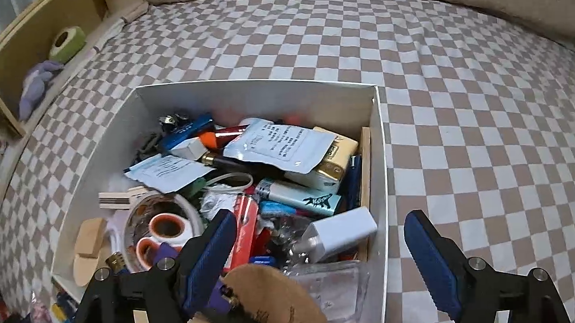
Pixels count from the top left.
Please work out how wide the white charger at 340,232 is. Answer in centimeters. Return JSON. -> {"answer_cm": 2.9}
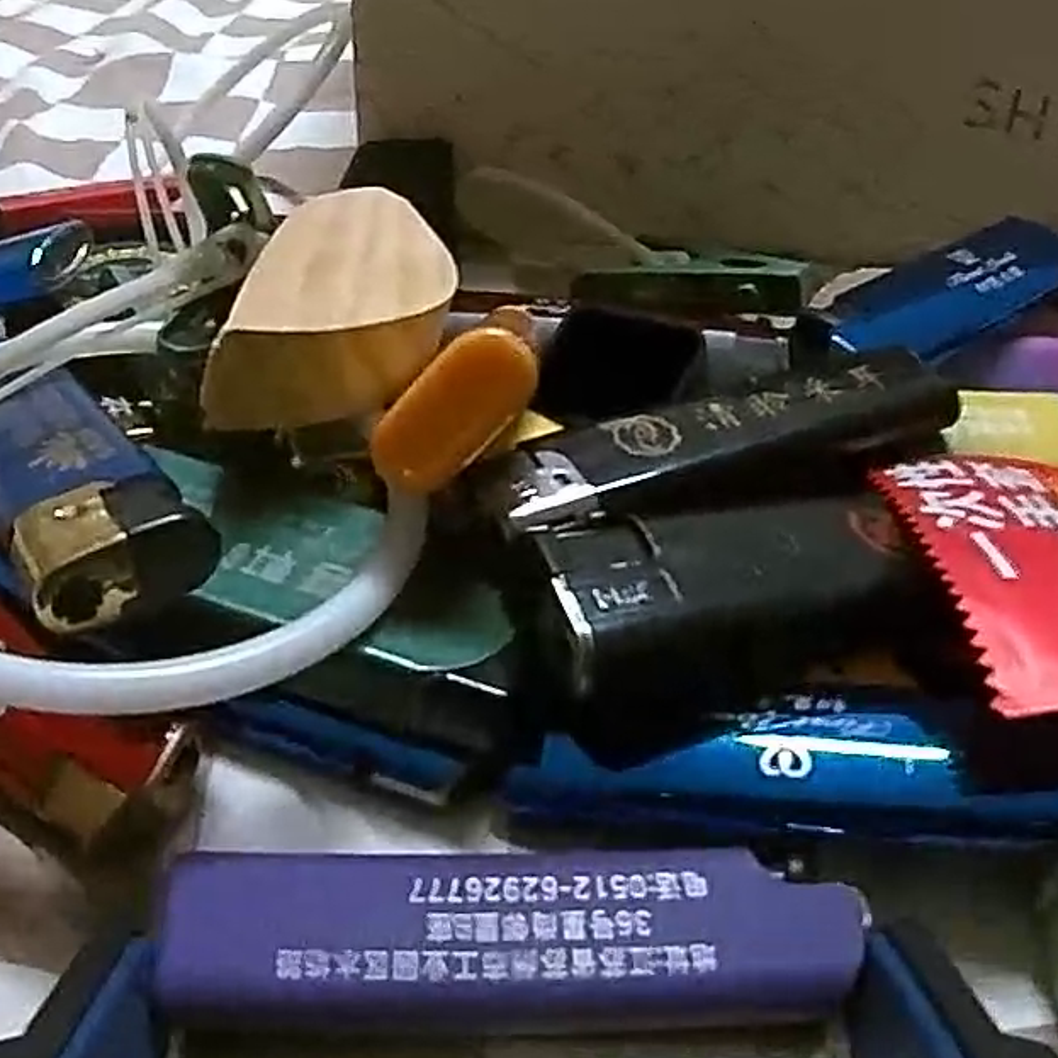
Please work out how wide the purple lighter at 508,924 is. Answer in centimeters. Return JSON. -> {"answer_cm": 1.9}
